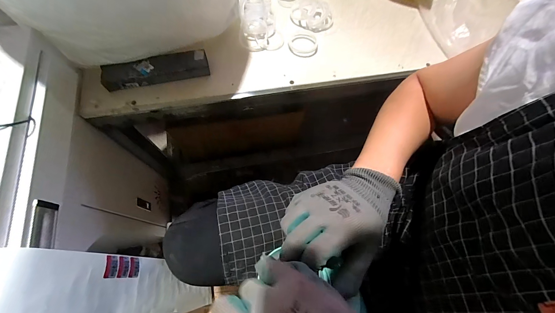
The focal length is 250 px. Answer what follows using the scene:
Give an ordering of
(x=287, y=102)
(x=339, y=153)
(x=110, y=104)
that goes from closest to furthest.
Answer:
1. (x=110, y=104)
2. (x=287, y=102)
3. (x=339, y=153)

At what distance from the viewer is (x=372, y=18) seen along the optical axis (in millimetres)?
654

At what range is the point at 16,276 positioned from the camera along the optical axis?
0.950 ft

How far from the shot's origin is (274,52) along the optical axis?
563 mm

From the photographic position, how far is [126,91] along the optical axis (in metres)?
0.489

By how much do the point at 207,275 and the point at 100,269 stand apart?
0.168 meters

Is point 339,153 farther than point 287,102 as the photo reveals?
Yes

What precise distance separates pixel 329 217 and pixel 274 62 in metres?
0.409

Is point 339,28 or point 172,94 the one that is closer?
point 172,94

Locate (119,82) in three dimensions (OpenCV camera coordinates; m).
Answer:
(-0.301, -0.142, 0.478)

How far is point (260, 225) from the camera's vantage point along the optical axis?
37.9 centimetres

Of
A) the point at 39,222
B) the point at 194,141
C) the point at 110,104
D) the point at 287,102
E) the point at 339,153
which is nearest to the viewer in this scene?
the point at 39,222

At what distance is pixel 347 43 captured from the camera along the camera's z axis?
61.6 centimetres

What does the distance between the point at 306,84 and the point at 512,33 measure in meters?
0.343

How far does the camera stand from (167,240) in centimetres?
37.5

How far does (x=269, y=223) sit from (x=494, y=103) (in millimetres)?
303

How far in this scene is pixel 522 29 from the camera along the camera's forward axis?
223mm

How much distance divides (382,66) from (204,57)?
397mm

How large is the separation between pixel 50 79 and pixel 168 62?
185 mm

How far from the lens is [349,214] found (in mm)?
256

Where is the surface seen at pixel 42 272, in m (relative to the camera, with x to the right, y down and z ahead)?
(-0.292, 0.144, 0.310)

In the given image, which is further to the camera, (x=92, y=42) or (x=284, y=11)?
(x=284, y=11)

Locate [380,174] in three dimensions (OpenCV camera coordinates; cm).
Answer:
(12.5, 2.2, 30.2)
